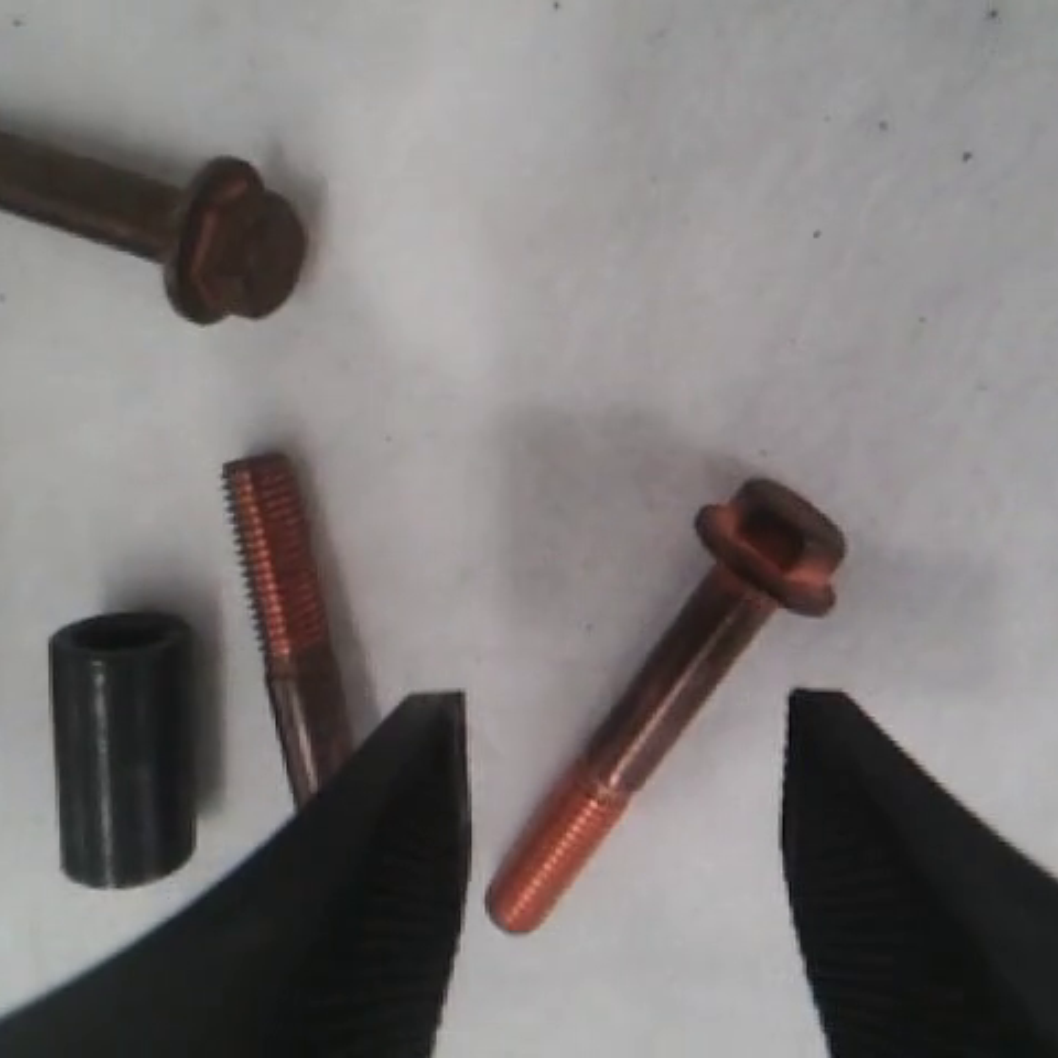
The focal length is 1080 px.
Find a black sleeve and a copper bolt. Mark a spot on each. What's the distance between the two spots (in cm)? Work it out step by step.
Black sleeve: pixel (128, 752), depth ≈ 14.6 cm
Copper bolt: pixel (677, 673), depth ≈ 14.1 cm
Offset in the image plane ≈ 7.4 cm
Depth offset = 14.6 - 14.1 = 0.5 cm
Distance = sqrt(offset in the image plane^2 + depth offset^2) = sqrt(7.4^2 + 0.5^2) = 7.4 cm
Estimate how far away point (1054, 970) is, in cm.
6.7
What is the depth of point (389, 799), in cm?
9.1
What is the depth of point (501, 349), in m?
0.145
